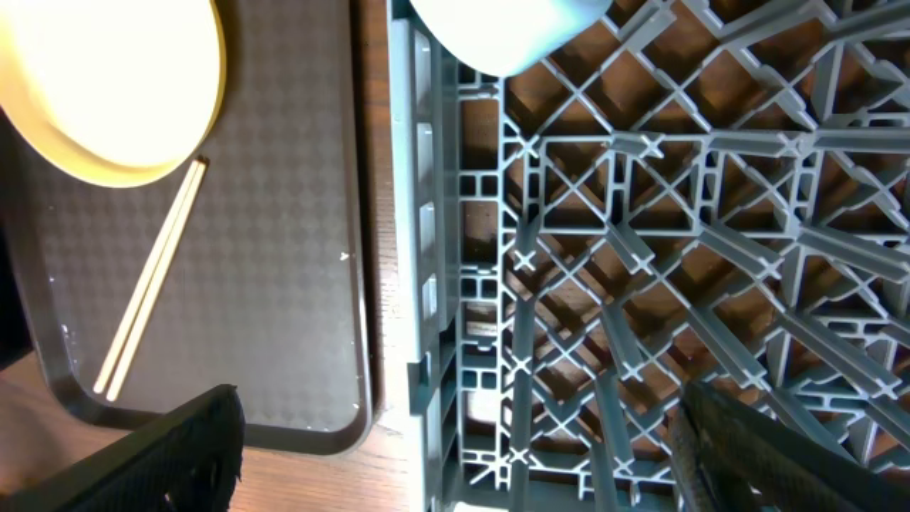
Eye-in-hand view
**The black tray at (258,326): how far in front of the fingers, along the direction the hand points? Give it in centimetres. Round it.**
roughly 23 cm

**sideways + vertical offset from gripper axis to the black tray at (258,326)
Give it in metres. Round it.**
left 0.15 m / down 0.13 m

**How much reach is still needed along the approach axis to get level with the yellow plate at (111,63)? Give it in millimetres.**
roughly 275 mm

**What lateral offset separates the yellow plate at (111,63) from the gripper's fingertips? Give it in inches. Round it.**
left 9 in

